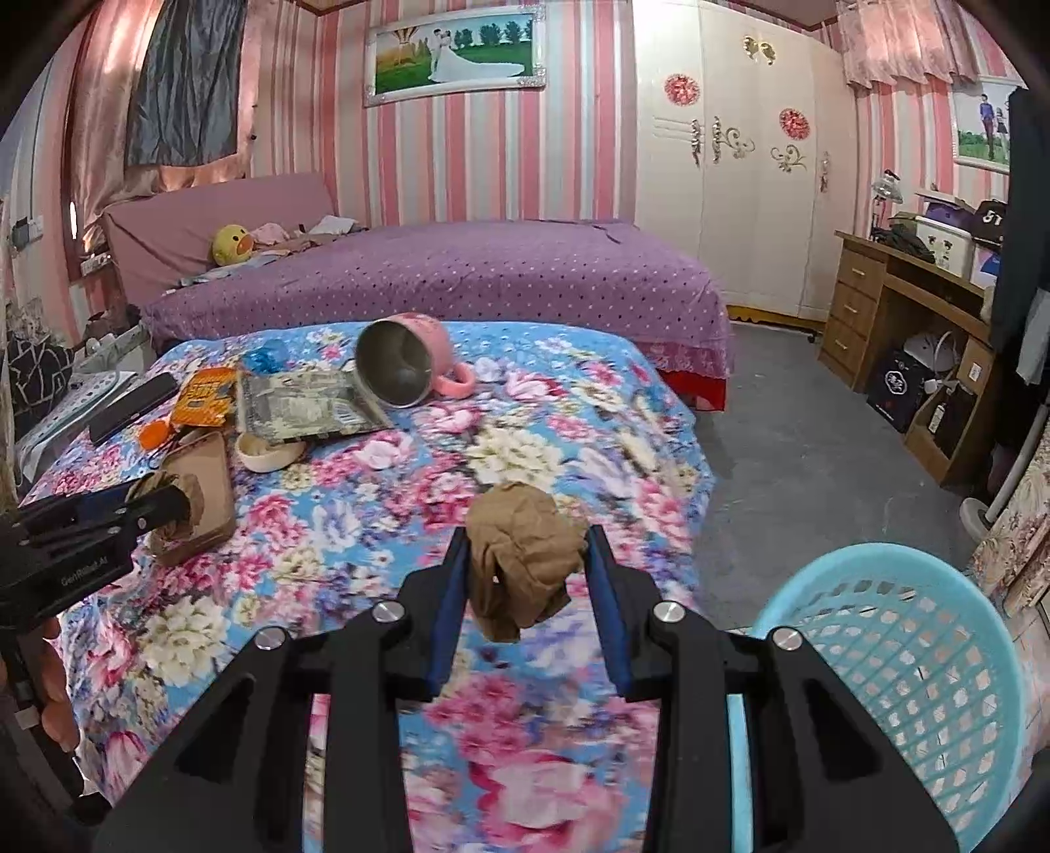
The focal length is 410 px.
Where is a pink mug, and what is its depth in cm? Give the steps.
Position in the image: (402, 356)
Endpoints: (406, 312), (420, 402)
Size in pixels = sqrt((420 - 406)^2 + (402 - 312)^2) = 91 px
True size ≈ 7.6 cm
Distance = focal length * true size / size in pixels = 410 * 7.6 / 91 = 34.2 cm
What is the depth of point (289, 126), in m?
1.909
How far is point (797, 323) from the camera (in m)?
2.170
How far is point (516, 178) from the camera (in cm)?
245.4
